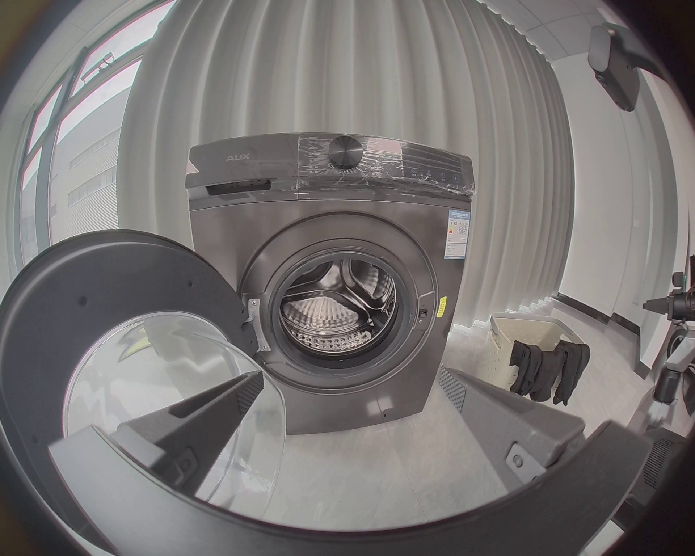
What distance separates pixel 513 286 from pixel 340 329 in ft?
4.35

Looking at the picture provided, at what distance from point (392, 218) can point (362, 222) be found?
6.0 cm

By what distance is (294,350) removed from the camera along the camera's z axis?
1.441 ft

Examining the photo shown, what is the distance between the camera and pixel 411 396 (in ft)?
1.75

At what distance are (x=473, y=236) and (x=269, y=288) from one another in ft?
3.61

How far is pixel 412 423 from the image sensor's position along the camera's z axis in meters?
0.56

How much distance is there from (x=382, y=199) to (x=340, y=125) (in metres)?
0.60

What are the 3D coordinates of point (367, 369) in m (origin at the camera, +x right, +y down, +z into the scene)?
(0.055, 0.241, 0.464)

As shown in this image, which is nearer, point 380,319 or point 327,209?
point 327,209

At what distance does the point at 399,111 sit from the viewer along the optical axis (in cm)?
60.5

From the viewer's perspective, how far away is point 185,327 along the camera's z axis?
173 mm

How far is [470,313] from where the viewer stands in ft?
3.53

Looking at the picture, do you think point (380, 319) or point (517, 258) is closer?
point (380, 319)

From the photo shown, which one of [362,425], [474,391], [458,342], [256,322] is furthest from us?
[458,342]

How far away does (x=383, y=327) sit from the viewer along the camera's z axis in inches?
20.56

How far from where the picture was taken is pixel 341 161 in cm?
27.9

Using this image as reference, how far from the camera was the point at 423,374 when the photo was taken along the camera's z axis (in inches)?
19.84

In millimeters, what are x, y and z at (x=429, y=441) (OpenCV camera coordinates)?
(284, 561, 483)

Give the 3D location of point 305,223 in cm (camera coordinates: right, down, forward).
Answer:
(-7.4, -9.8, 32.2)

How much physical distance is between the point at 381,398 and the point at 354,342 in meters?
0.19

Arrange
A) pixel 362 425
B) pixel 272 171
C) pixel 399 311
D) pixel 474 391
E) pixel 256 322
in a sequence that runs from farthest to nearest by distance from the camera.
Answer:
pixel 362 425
pixel 399 311
pixel 256 322
pixel 272 171
pixel 474 391

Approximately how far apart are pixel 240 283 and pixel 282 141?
270 millimetres
